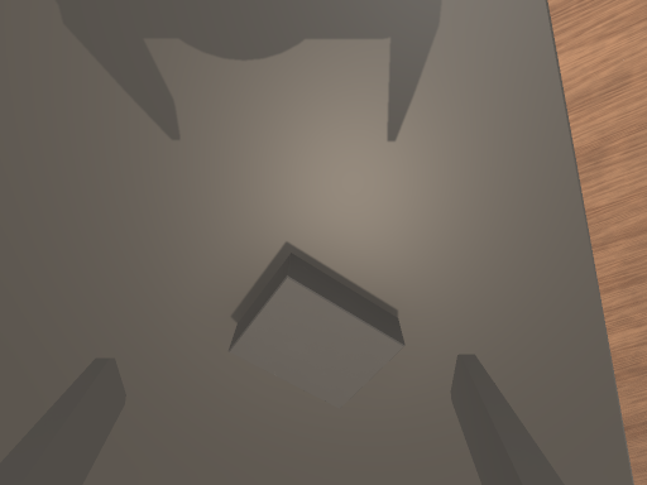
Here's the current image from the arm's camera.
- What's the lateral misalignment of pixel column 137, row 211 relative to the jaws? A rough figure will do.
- 4in to the left
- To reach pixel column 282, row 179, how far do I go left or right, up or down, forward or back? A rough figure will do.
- 0in to the left / 1in up / 5in forward
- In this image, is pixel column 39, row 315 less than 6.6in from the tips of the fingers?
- No
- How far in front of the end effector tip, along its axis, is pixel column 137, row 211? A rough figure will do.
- 5in
